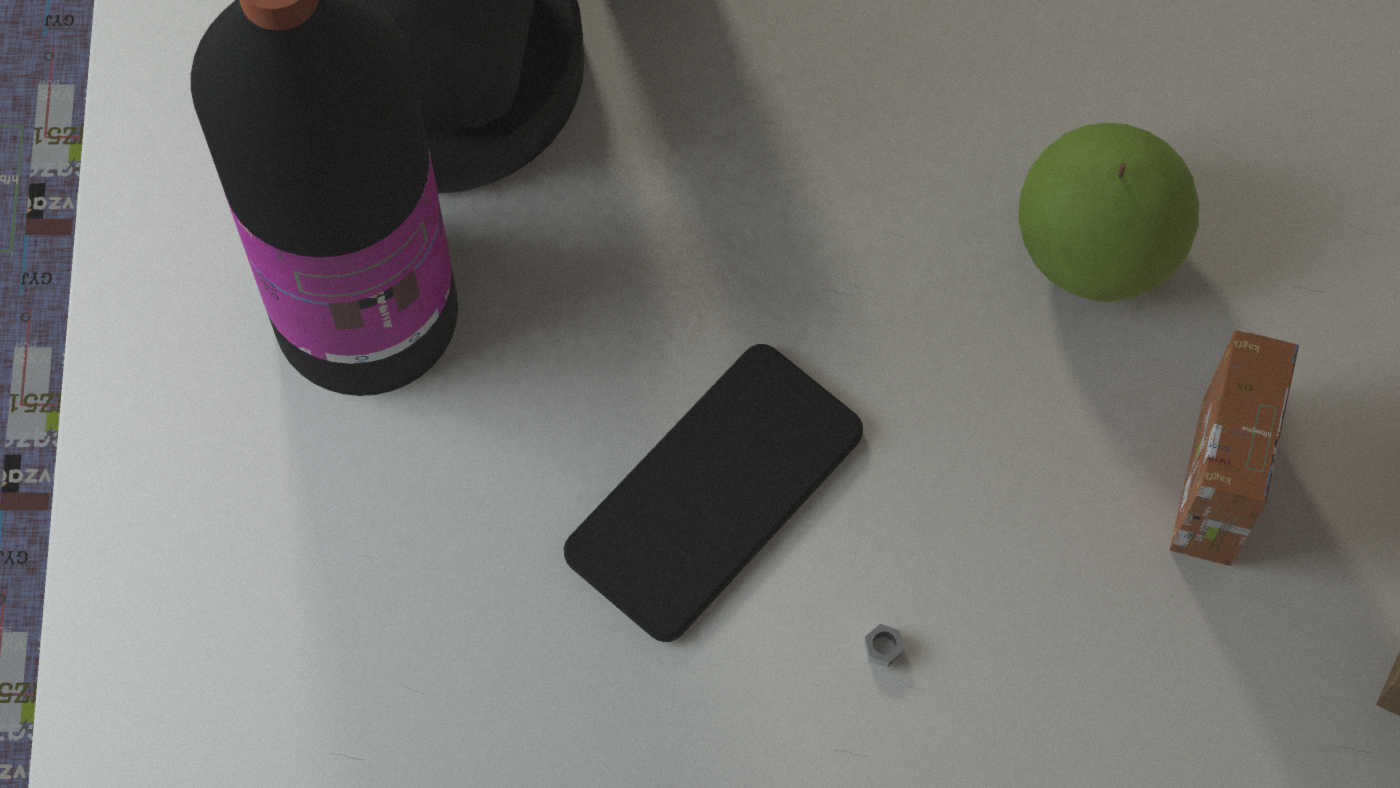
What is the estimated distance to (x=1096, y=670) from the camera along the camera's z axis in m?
1.256

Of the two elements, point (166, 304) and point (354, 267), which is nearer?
point (354, 267)

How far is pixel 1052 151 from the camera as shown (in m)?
1.285

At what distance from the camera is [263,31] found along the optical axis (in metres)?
1.044

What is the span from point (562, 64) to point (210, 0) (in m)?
0.189

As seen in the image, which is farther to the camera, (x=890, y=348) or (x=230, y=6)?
(x=890, y=348)

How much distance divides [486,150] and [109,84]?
0.199 meters

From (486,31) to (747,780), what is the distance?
0.351 meters

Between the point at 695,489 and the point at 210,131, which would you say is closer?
the point at 210,131

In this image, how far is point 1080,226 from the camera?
126.3 cm

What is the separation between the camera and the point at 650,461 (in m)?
1.284

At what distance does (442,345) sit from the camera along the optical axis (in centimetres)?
130.5

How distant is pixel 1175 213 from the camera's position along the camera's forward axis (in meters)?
1.267

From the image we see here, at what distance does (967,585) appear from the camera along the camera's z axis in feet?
4.170

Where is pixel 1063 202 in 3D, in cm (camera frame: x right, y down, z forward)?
(16.5, -8.7, 126.7)

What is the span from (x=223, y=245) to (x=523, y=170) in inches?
5.83

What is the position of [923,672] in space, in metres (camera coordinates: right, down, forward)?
(0.101, 0.125, 1.256)

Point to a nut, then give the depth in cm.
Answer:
(886, 633), 125.6 cm
